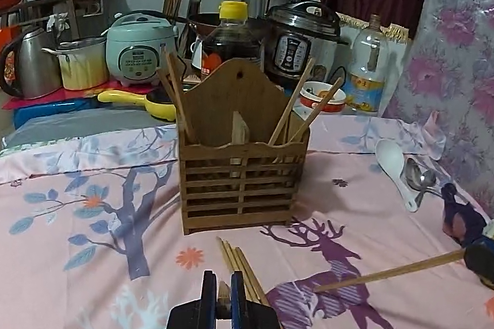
Prompt: What is the real-world size of the slatted wooden utensil holder at its longest? A rough figure will do.
Response: roughly 205 mm

Prompt: what is distance of the kettle seen at (38, 78) to the camera
A rough figure will do.
Response: roughly 763 mm

Prompt: Given the white spoon and the rice cooker seen at (137, 35), return the one closer to the camera.
Response: the white spoon

